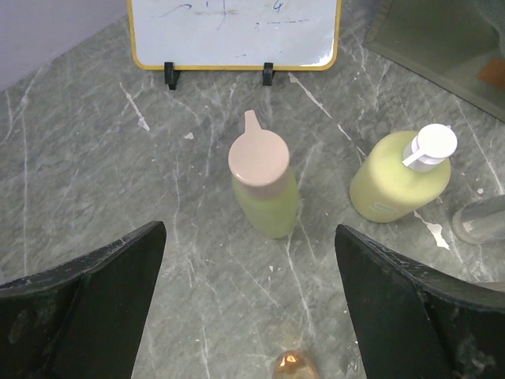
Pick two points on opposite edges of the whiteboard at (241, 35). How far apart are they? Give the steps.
Actual size ≈ 29.7 cm
Opposite edges: (131, 35), (337, 35)
Apparent size = 337 − 131 = 206 px
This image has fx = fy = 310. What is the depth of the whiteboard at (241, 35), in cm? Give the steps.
Depth = focal length × actual size / apparent size = 310 × 29.7 / 206 = 44.7 cm
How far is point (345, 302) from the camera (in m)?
0.373
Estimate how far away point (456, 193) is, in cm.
39.6
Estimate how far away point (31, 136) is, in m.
0.482
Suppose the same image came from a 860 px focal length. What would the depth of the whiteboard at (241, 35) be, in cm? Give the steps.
Depth = focal length × actual size / apparent size = 860 × 29.7 / 206 = 124.0 cm
